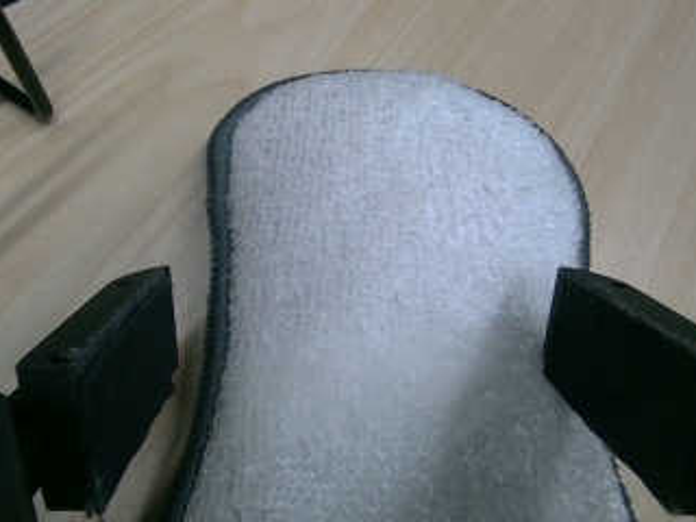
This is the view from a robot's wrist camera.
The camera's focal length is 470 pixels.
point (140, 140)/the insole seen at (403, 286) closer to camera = insole seen at (403, 286)
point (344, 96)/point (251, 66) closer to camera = point (344, 96)
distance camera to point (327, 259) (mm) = 97
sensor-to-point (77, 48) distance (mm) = 137
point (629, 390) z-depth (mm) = 74
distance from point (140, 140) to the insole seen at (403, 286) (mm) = 85
